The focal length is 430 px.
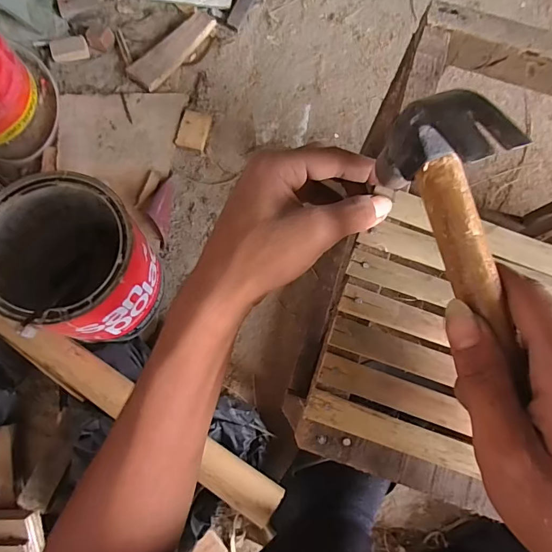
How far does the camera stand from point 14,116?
1.891 feet

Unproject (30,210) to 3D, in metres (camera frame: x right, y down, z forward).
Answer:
(-0.259, -0.069, 0.447)

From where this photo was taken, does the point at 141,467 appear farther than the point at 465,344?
Yes

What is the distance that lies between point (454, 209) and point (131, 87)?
0.57m

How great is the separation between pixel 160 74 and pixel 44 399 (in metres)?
0.47

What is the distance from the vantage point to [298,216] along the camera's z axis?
228 mm

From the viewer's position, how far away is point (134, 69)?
1.976ft

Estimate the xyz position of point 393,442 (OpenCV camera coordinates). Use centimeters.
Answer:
(6.8, 9.6, 24.6)

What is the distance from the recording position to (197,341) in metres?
0.23

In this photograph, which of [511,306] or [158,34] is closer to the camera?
[511,306]

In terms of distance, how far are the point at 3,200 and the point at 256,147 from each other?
0.32 m

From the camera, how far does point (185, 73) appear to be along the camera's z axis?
0.62 m

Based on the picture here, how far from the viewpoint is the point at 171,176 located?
59.5 cm

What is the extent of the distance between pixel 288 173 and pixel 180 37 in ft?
1.62

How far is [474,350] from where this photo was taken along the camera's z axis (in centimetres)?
18.7

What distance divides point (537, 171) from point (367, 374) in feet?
1.75

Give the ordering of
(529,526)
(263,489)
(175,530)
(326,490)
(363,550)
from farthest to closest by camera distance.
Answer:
(326,490) → (263,489) → (363,550) → (175,530) → (529,526)

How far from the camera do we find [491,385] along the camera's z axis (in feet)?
0.59

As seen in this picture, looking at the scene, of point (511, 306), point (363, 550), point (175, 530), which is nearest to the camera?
point (511, 306)

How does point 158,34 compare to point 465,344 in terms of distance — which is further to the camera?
point 158,34

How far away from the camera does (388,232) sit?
0.27 metres

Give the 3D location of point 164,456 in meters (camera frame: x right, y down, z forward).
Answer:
(-0.066, 0.107, 0.251)

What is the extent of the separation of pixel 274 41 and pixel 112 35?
23.6 centimetres
